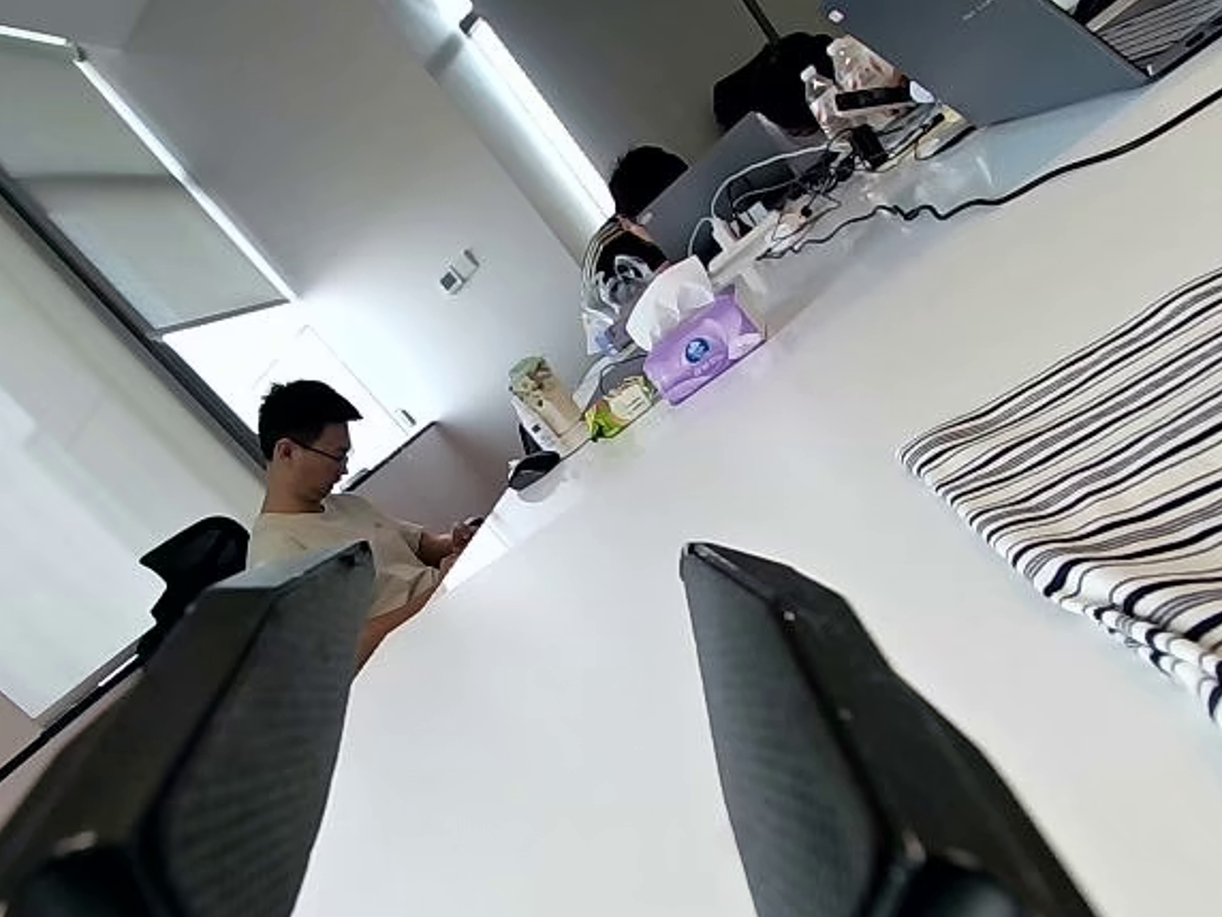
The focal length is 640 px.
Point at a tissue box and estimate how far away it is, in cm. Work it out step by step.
Pixel: (716, 336)
Edges: (654, 382), (745, 314)
Size in the image = √((745 - 654)² + (382 - 314)²) = 114 px
True size ≈ 12.2 cm
Distance from the camera = focal length · true size / size in the image = 640 · 12.2 / 114 = 68.5 cm
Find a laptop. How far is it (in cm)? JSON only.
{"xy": [996, 48], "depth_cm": 56.8}
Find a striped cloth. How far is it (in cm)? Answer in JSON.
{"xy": [1090, 473], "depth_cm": 22.5}
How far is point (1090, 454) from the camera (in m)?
0.233
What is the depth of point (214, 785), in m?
0.059
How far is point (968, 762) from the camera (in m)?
0.056
